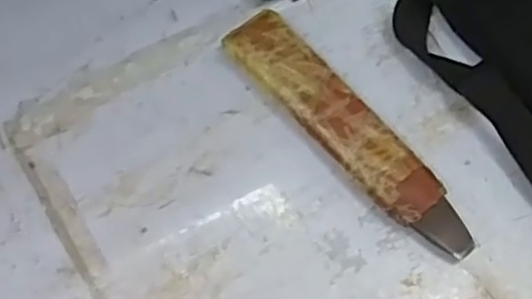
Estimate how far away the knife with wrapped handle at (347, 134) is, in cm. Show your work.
Edge pixels: (241, 23), (471, 253)
Physical size ≈ 18.9 cm
Apparent size = √((471 − 241)² + (253 − 23)²) = 325 px
Focal length ≈ 640 px
Depth = focal length × physical size ÷ apparent size = 640 × 18.9 ÷ 325 = 37.2 cm
